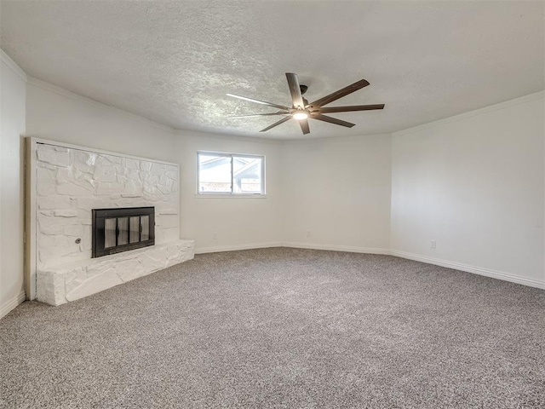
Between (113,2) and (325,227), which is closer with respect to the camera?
(113,2)

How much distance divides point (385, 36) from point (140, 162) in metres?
3.60

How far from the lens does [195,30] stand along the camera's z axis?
1915 mm

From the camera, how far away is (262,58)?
229 centimetres

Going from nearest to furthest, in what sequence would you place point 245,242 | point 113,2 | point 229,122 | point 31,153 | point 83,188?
1. point 113,2
2. point 31,153
3. point 83,188
4. point 229,122
5. point 245,242

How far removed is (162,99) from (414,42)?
9.38 ft

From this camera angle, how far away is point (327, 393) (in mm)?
1428

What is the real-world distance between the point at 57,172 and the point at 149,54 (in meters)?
1.80

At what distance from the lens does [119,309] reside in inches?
98.3

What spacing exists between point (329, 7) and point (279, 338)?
240 cm

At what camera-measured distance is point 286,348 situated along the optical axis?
185cm

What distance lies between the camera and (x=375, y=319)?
90.4 inches

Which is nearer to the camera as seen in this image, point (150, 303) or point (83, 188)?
point (150, 303)

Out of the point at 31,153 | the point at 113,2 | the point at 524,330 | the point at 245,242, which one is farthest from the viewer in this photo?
the point at 245,242

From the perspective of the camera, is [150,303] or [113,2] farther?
[150,303]

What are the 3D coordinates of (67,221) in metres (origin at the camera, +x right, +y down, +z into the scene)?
(-2.43, 0.21, 3.00)

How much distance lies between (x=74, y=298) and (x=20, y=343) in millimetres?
880

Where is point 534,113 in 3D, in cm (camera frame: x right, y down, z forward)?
(327, -113, 316)

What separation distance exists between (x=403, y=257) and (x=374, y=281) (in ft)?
5.76

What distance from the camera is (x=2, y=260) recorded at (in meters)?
2.32

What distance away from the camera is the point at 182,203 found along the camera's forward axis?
485 centimetres

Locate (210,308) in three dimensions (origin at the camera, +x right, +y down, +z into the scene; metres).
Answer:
(-0.62, 1.04, 2.54)

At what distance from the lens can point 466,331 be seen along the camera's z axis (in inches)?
83.0
